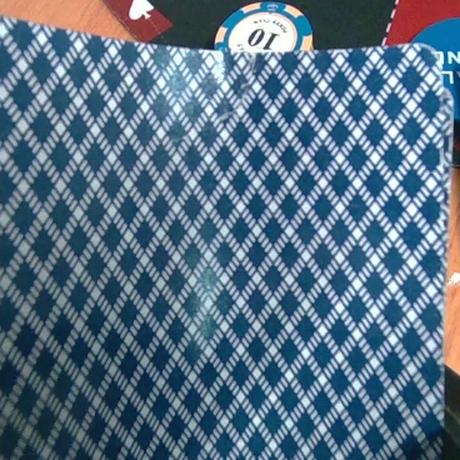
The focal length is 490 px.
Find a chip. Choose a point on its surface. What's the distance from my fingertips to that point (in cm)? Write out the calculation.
Where the fingertips would meet: pixel (226, 348), depth: about 9.5 cm
Chip: pixel (266, 26), depth: about 20.1 cm
Ahead = object depth - fingertip depth = 20.1 - 9.5 = 10.6 cm
Right of the fingertips: about 1.8 cm
Down from the fingertips: about -9.3 cm
Total distance = sqrt(ahead^2 + right^2 + down^2) = sqrt(10.6^2 + 1.8^2 + (-9.3)^2) = 14.2 cm
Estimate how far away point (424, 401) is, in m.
0.063
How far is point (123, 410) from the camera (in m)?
0.059
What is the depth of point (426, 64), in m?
0.058
